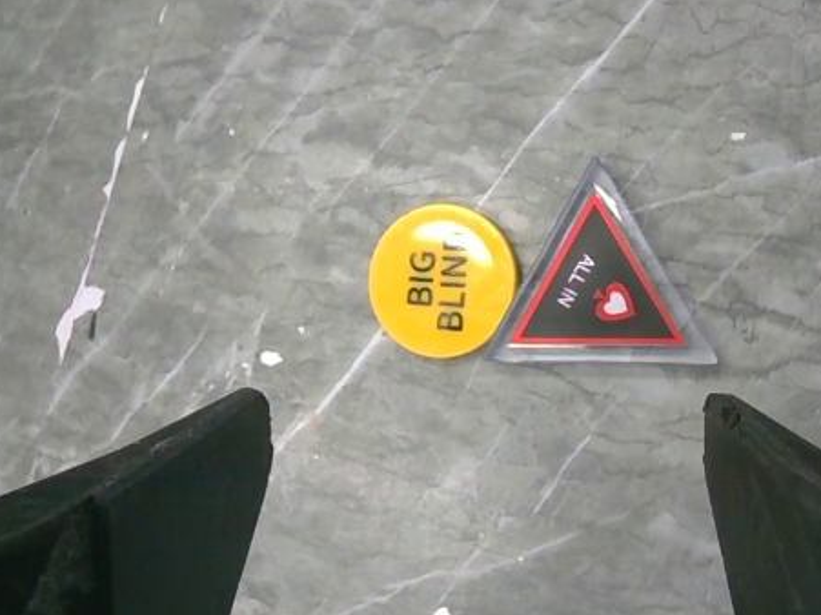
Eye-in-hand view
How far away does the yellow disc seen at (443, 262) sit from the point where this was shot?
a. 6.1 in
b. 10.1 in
b.
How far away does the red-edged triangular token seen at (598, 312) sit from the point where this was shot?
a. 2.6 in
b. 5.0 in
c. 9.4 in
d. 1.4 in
c.
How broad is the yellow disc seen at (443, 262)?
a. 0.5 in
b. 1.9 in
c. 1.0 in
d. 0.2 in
b.
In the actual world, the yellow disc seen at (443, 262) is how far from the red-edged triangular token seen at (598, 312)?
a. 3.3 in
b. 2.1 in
b.
